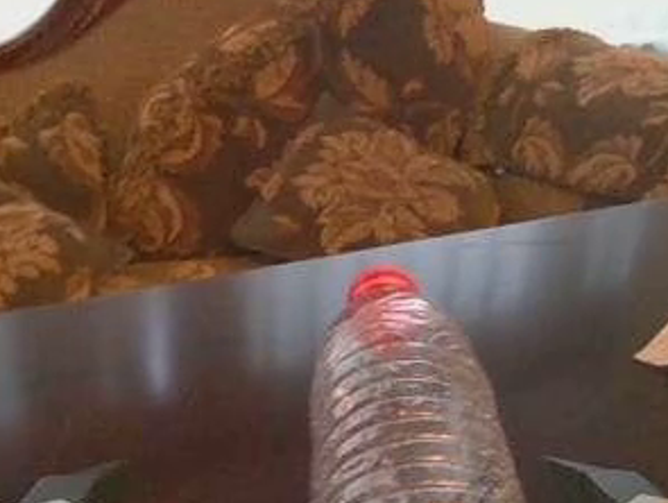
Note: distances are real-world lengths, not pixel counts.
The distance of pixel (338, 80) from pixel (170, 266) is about 0.44 metres.
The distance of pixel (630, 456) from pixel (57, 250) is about 1.02 metres.
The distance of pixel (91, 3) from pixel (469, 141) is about 0.74 metres.
